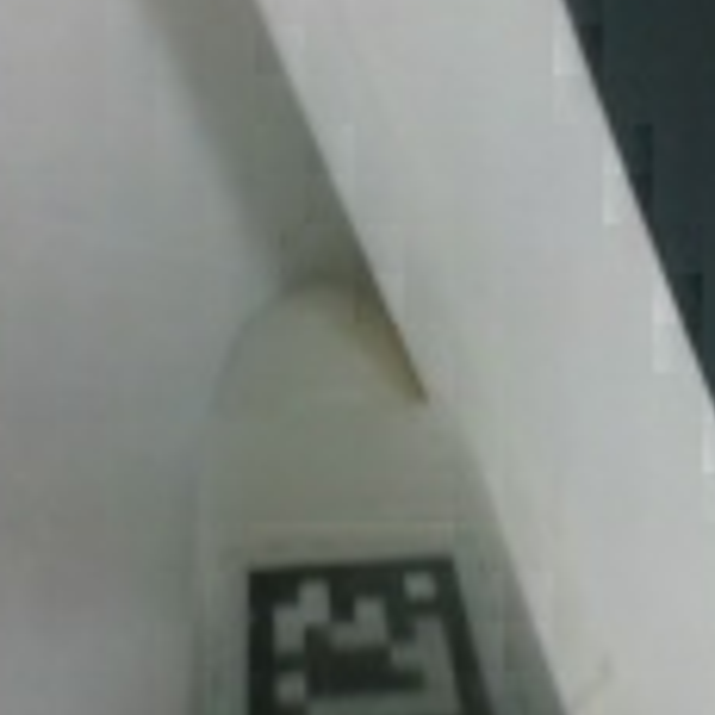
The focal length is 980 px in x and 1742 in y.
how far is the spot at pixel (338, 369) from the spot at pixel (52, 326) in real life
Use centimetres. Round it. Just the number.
5
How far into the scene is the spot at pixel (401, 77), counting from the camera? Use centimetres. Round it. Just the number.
11
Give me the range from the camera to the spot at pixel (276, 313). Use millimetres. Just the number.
137
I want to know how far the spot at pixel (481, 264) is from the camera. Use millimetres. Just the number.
114
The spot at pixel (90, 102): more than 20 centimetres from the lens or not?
Nope
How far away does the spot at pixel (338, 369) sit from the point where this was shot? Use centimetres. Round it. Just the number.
12
